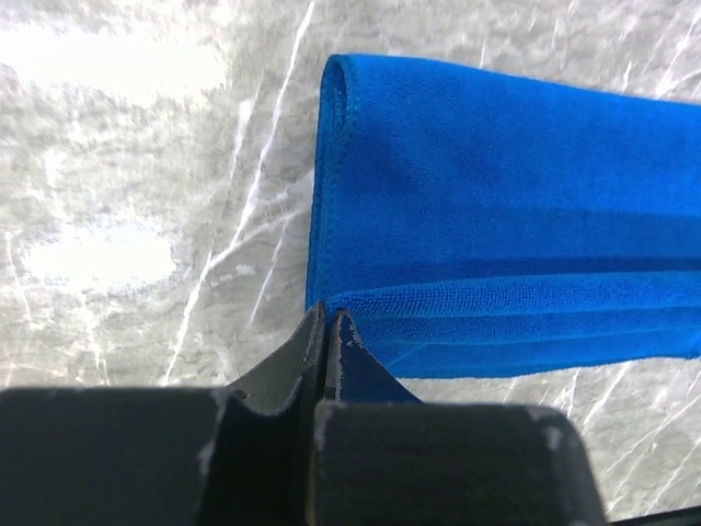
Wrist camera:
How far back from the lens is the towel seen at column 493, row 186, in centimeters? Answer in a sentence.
As far as I can tell, the towel seen at column 493, row 186 is 22.3cm from the camera.
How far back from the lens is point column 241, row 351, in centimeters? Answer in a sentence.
As far as I can tell, point column 241, row 351 is 22.2cm from the camera.
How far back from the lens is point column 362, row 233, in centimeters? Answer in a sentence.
As far as I can tell, point column 362, row 233 is 21.4cm from the camera.
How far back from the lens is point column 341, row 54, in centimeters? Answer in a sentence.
As far as I can tell, point column 341, row 54 is 19.0cm from the camera.
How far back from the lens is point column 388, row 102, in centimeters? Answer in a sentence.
As far as I can tell, point column 388, row 102 is 19.5cm from the camera.
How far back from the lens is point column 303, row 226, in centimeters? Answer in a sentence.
As far as I can tell, point column 303, row 226 is 21.0cm from the camera.
